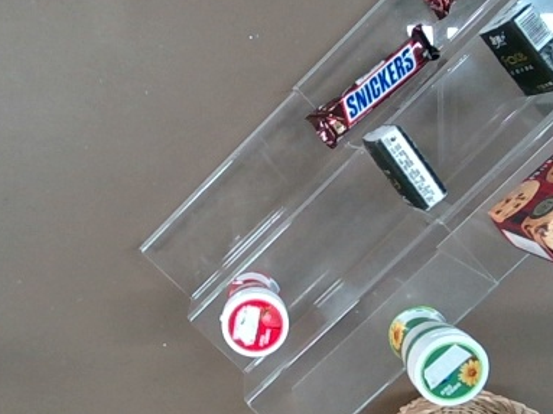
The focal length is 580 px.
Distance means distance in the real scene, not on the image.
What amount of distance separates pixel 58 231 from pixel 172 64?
0.687 ft

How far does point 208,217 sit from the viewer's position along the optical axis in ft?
1.97

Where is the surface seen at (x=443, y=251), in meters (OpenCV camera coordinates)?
(0.138, 0.037, 0.475)

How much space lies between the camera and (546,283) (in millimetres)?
619

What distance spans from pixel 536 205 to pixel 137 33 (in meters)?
0.40

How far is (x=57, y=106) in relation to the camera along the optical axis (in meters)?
0.58

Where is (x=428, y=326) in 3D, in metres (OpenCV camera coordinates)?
(0.107, 0.085, 0.404)

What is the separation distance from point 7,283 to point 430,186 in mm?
442

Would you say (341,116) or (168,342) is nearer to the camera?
(341,116)

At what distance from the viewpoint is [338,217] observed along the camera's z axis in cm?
60.5

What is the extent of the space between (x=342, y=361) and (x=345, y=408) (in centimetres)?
4.4

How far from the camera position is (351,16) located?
1.928 ft

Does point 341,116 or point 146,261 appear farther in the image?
point 146,261

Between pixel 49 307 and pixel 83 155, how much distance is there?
168mm

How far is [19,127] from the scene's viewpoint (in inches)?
22.91

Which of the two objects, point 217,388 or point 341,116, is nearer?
point 341,116

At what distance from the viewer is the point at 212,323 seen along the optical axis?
581 millimetres

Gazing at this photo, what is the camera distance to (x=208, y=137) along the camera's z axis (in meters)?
0.59

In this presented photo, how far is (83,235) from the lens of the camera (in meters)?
0.60

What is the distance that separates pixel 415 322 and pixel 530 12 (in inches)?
10.00

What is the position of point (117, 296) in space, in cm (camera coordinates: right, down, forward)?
(-17.0, 9.6, 60.5)
